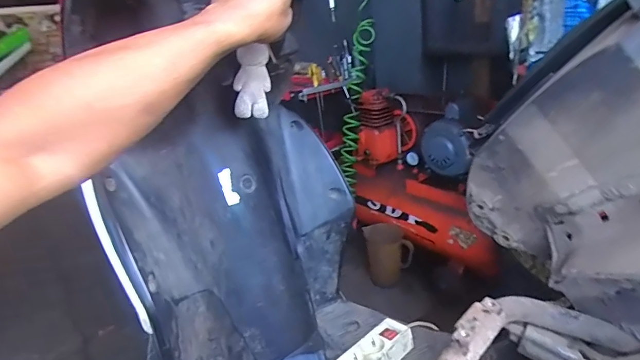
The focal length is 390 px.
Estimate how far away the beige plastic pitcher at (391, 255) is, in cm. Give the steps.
Edges: (385, 223), (385, 287)
Real span ≈ 20.4 cm
Span in pixels = 287 - 223 = 64 px
Distance = focal length · real span / span in pixels = 390 · 20.4 / 64 = 124.3 cm
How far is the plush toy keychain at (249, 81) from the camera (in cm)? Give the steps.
Edges: (254, 43), (254, 117)
Real span ≈ 10.2 cm
Span in pixels = 117 - 43 = 74 px
Distance = focal length · real span / span in pixels = 390 · 10.2 / 74 = 53.8 cm
